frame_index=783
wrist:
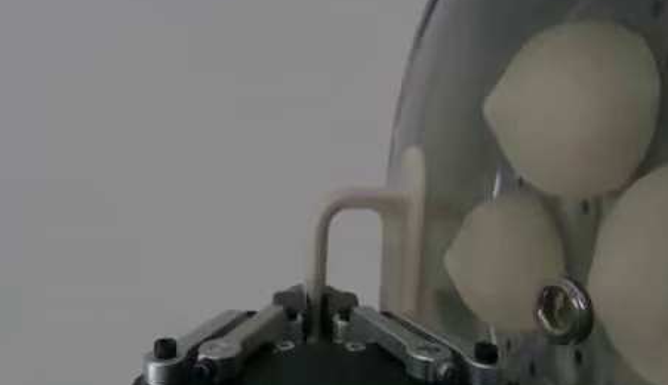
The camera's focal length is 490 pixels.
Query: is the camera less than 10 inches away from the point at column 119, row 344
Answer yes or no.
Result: no
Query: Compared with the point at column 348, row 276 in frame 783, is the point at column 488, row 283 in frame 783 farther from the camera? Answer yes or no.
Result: no
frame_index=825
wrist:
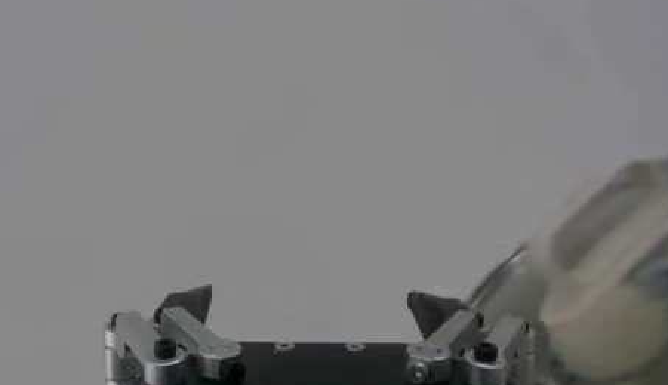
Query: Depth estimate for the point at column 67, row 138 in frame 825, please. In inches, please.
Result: 19.0
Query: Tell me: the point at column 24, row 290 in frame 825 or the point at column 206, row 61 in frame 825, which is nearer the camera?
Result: point at column 24, row 290 in frame 825
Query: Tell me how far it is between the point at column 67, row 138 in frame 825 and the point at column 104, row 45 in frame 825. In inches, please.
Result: 4.4
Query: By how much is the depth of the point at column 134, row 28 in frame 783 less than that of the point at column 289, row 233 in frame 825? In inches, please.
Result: 3.4
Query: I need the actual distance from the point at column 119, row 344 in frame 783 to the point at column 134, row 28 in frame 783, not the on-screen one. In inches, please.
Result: 12.1
